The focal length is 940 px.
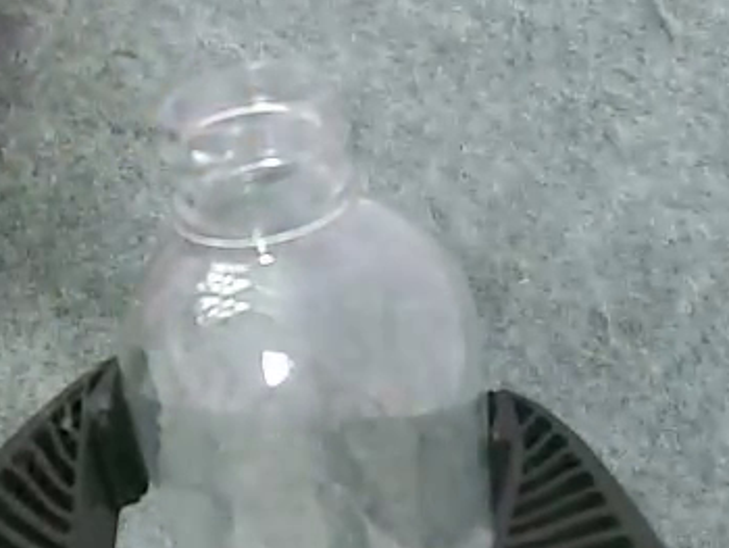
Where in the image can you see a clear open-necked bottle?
(298, 315)

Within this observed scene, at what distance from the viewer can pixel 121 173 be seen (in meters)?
0.262

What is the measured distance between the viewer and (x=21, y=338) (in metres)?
0.234

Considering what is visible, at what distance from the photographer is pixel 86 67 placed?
10.80 inches

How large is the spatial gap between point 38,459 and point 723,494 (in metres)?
0.212

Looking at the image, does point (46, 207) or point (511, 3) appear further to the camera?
point (511, 3)

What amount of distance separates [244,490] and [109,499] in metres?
0.018

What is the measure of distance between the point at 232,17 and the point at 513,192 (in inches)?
4.13

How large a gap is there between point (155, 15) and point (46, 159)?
6.2cm

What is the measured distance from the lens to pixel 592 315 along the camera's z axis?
28.2 centimetres

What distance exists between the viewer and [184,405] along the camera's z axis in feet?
0.405

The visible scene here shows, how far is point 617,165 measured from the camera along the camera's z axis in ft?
1.012

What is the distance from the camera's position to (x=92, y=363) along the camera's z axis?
9.31 inches

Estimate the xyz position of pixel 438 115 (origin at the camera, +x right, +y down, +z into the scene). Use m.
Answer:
(0.023, -0.050, 0.300)

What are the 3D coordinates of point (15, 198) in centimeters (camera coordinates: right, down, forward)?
(-9.5, -2.0, 25.0)

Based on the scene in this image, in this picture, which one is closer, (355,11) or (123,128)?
(123,128)

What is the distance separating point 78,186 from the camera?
257mm
